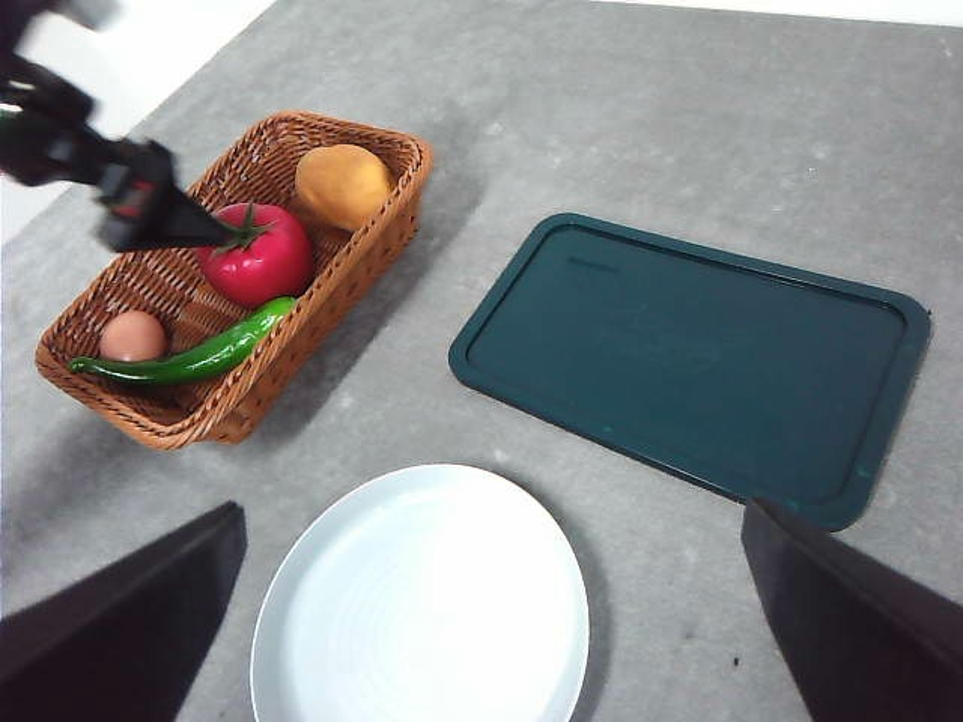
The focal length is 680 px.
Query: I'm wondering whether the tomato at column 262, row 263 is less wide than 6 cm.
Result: no
